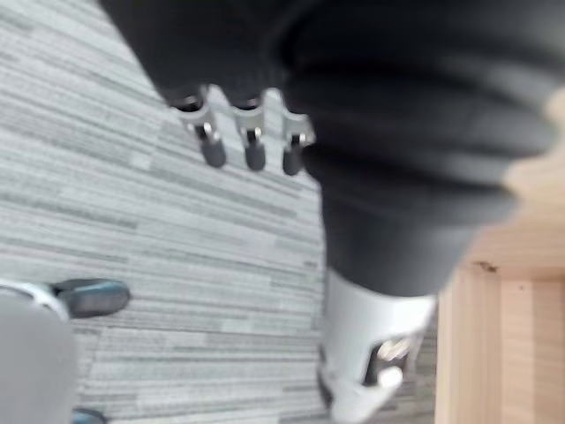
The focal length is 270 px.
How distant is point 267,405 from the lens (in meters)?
0.664

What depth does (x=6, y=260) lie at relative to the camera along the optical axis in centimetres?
47.1

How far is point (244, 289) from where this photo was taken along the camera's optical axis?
0.669 m

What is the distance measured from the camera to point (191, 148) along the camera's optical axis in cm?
64.4

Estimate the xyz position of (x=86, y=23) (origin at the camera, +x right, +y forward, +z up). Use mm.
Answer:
(-437, 572, 427)

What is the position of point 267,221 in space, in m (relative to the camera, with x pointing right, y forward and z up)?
(-0.057, 0.721, -0.002)

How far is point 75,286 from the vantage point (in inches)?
18.78

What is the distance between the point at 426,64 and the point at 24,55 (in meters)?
0.780

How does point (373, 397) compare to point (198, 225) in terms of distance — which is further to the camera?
point (198, 225)

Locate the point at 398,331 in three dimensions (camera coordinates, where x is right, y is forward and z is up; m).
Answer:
(0.028, 0.068, -0.028)

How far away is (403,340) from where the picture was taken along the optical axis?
0.235ft

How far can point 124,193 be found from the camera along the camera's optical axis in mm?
568

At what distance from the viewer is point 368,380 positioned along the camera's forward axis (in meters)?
0.085

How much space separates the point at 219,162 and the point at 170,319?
0.521 metres

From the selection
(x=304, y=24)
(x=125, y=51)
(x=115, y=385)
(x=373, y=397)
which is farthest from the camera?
(x=125, y=51)

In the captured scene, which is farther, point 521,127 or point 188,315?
point 188,315

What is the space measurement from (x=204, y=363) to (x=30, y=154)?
550mm

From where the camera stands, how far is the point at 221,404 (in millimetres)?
612

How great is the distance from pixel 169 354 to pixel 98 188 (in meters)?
0.380

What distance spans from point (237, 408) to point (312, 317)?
0.922 feet

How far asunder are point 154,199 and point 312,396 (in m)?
0.652

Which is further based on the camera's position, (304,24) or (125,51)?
(125,51)

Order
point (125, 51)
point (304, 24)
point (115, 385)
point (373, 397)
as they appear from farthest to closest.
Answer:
point (125, 51) → point (115, 385) → point (373, 397) → point (304, 24)
